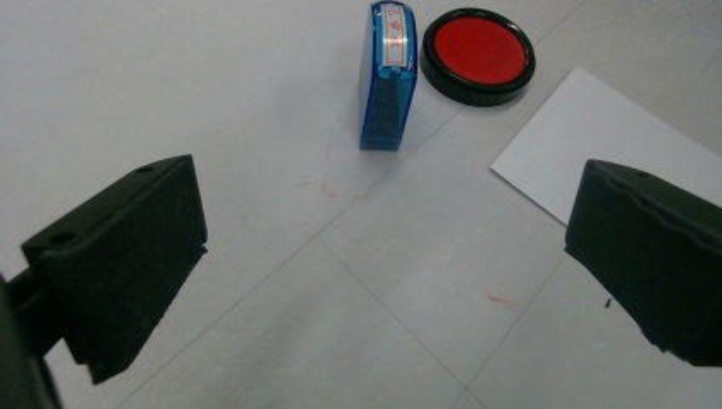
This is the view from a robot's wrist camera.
Operator: Estimate the camera's range to the blue stamp at (387, 77). In m, please. Answer in a sentence.
Robot: The z-distance from the camera to the blue stamp at (387, 77) is 0.155 m.
Operator: how far between point (481, 196) and the blue stamp at (387, 77)
In m, please. Answer in a sentence.
Robot: A straight line from point (481, 196) to the blue stamp at (387, 77) would be 0.079 m long.
Operator: the depth at point (160, 375) in m? Answer in a sentence.
Robot: In this image, the depth of point (160, 375) is roughly 0.143 m.
Operator: Estimate the distance from the camera to point (521, 33). In m, please. Answer in a sentence.
Robot: The distance between the camera and point (521, 33) comes out to 0.228 m.
Operator: How much distance separates the camera from point (481, 196) in m? Answer in a sentence.
Robot: Point (481, 196) appears at a camera distance of 0.191 m.
Operator: Please identify which of point (96, 16) and point (40, 227) is nearest the camera. Answer in a sentence.
Robot: Measured from the camera, the closer of point (96, 16) and point (40, 227) is point (40, 227).
Operator: Check whether the distance from the camera to point (140, 77) exceeds 0.4 m. Answer yes or no.
Robot: no
